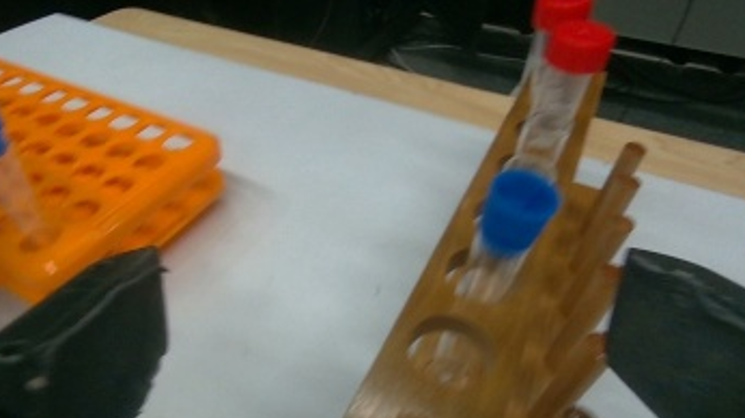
Would a finger opening of 2.7 centimetres be wide enough for the blue screw cap at pixel <524, 199>?

yes

Right or left: which way would the blue screw cap at pixel <524, 199> need to move to be horizontally centred in the frame?

left

